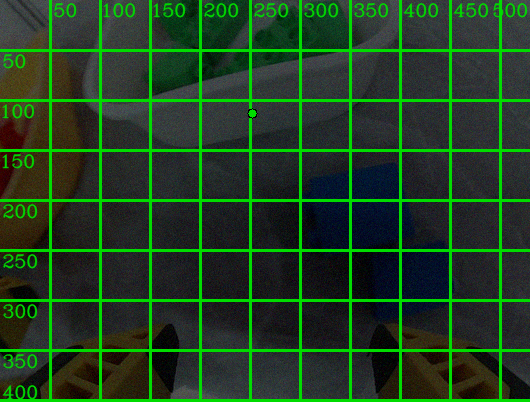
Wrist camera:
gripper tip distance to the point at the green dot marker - 9.4 cm.
